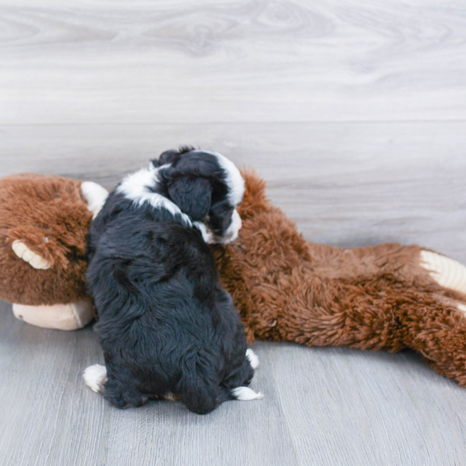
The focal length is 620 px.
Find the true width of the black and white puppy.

To fit around the black and white puppy, the fingers should spread 161 mm.

